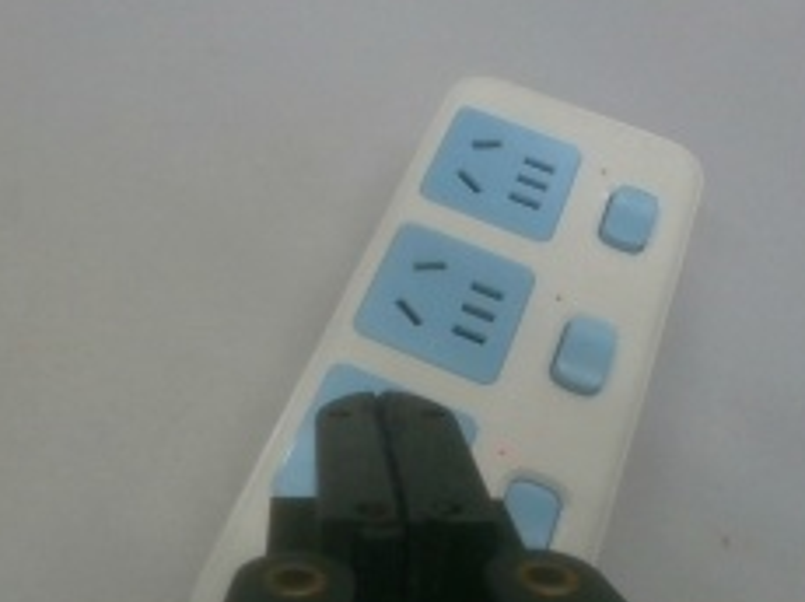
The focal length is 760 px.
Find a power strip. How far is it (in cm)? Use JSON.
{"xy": [498, 316], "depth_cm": 17.0}
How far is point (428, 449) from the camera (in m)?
0.092
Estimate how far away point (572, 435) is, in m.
0.160
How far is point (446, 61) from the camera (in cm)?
24.1
